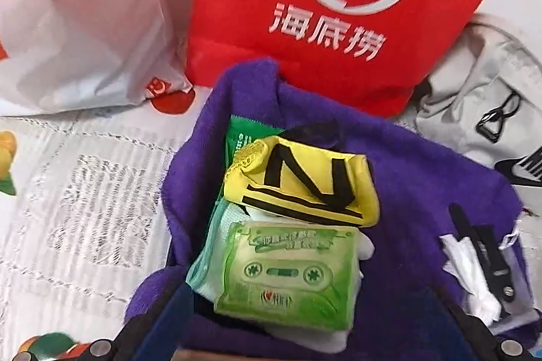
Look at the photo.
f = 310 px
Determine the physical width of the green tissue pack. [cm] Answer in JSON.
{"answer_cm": 5.3}
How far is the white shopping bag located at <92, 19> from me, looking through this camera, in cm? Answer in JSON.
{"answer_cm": 14.2}
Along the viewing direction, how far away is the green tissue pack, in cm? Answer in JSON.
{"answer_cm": 15.2}
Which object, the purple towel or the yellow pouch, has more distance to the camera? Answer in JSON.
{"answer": "purple towel"}
